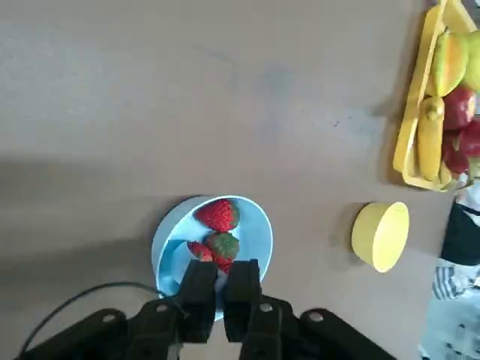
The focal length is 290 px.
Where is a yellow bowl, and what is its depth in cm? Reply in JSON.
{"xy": [384, 249], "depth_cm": 51.0}
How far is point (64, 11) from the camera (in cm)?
19.7
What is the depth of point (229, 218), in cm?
26.7
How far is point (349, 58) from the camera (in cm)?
39.9
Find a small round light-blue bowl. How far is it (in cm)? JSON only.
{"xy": [250, 235], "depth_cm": 30.4}
